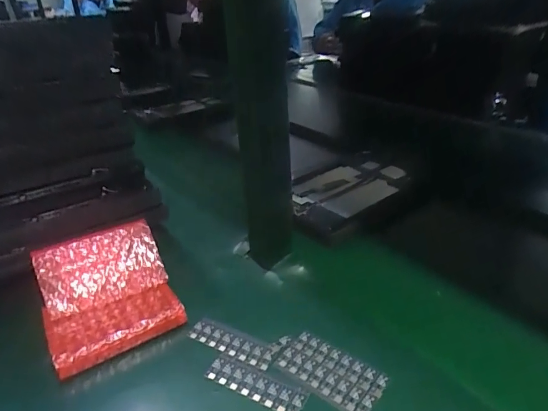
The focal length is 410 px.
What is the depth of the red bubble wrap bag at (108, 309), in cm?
43.3
